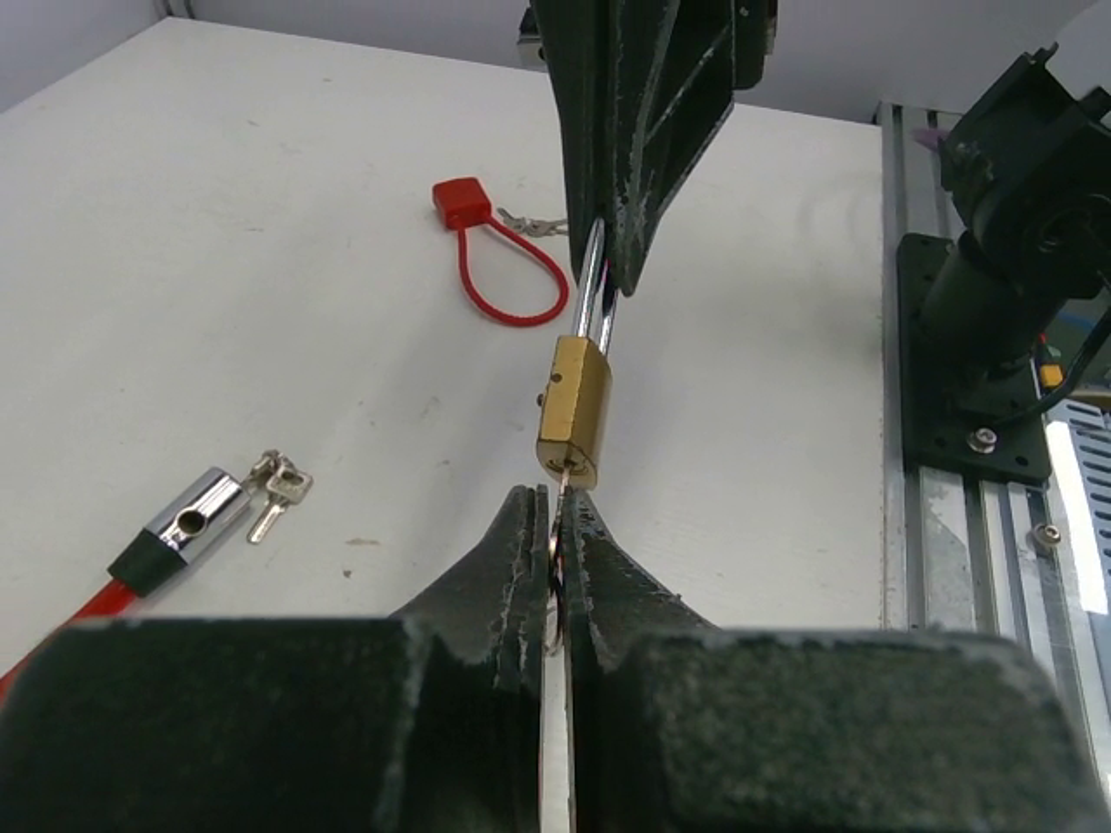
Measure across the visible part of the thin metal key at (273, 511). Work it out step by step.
True size ≈ 4.0 cm
Edge pixels: (256, 544), (296, 469)
Size in the image = √((296 - 256)² + (544 - 469)²) = 85 px
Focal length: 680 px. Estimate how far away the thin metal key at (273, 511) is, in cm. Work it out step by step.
Distance = focal length × true size / size in the image = 680 × 4.0 / 85 = 32.0 cm
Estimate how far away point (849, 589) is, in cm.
30.4
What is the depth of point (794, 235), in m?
0.470
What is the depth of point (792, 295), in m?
0.429
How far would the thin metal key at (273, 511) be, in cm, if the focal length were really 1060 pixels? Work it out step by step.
Distance = focal length × true size / size in the image = 1060 × 4.0 / 85 = 49.9 cm
